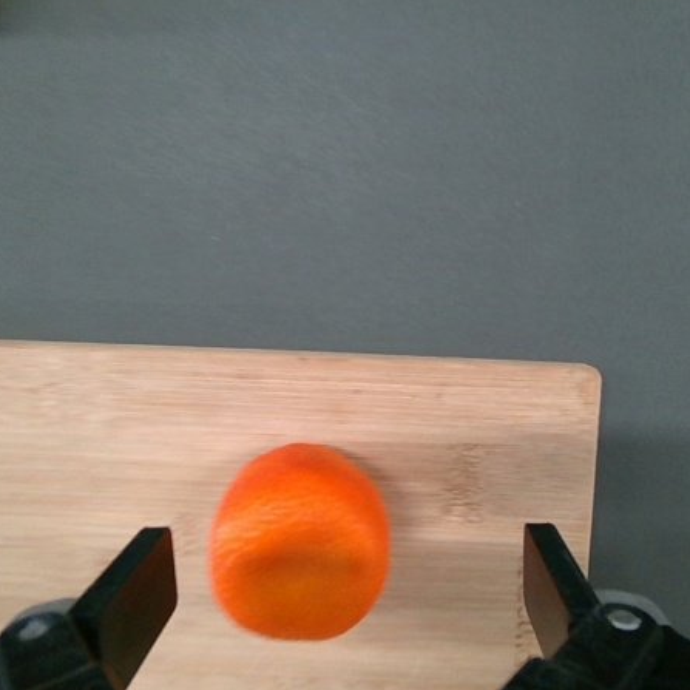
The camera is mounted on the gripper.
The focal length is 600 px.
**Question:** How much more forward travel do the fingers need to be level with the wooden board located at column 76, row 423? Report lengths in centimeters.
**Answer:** roughly 10.0 centimeters

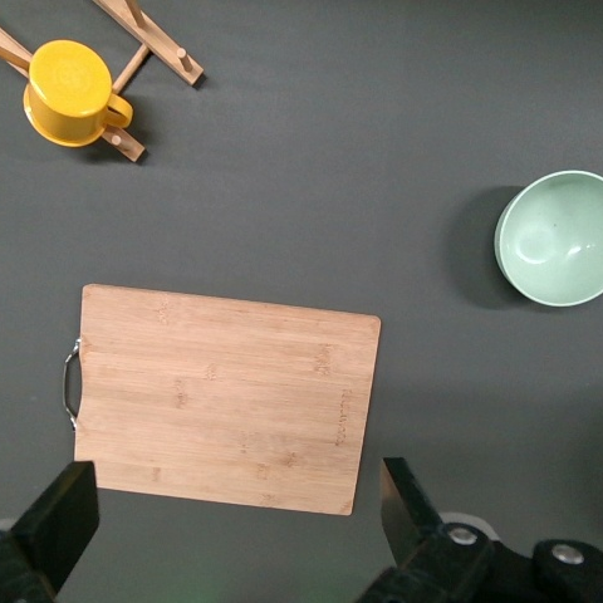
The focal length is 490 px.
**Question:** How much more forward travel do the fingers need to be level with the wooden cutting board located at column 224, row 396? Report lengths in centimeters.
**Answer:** roughly 38.2 centimeters

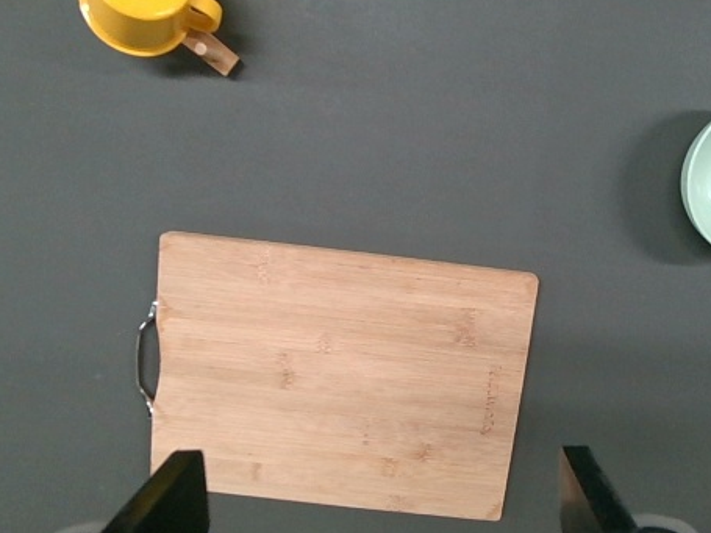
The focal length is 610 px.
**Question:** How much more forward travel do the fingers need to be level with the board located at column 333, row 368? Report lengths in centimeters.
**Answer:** roughly 37.3 centimeters

